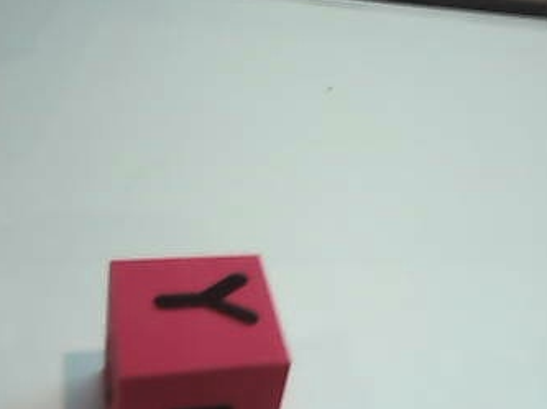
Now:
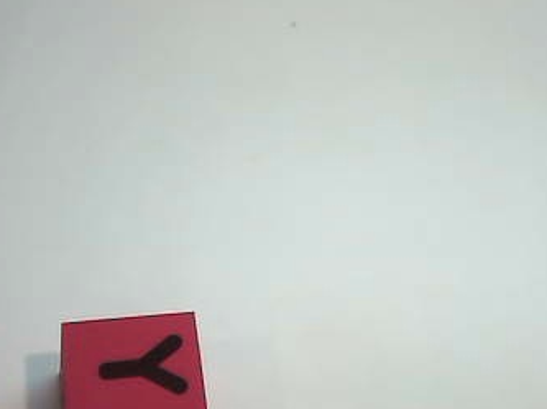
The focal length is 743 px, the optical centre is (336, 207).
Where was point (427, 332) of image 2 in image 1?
[523, 330]
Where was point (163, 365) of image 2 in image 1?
[228, 299]
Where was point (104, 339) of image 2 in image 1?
[155, 279]
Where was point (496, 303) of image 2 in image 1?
out of view
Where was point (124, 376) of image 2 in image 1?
[183, 307]
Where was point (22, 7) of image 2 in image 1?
[64, 80]
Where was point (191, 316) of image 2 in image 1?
[256, 259]
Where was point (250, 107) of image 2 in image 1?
[294, 147]
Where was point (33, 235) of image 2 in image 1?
[73, 248]
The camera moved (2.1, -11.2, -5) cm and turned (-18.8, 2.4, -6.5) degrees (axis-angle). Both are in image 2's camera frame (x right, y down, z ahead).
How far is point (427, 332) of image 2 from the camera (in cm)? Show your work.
Same point in image 1: (523, 330)
Lens distortion: small
With the camera's turn undone = (523, 330) rotated by (18.8, -2.4, 6.5) degrees = (488, 103)
Disparity in y = 103 − 332 = -229 px
Pixels from centre = 103 − 207 = -104 px
Depth = (focal length × move down − pixels from centre × move ahead) / disparity = (743 × (-11.2) − (-104) × (-5)) / (-229) = (-8321.6 − 520) / (-229) = -8841.6 / (-229) = 38.6 cm
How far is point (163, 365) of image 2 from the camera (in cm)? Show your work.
Same point in image 1: (228, 299)
Lens distortion: small
With the camera's turn undone = (228, 299) rotated by (18.8, -2.4, 6.5) degrees = (198, 38)
Disparity in y = 38 − 365 = -327 px
Pixels from centre = 38 − 207 = -169 px
Depth = (focal length × move down − pixels from centre × move ahead) / disparity = (743 × (-11.2) − (-169) × (-5)) / (-327) = (-8321.6 − 845) / (-327) = -9166.6 / (-327) = 28.0 cm
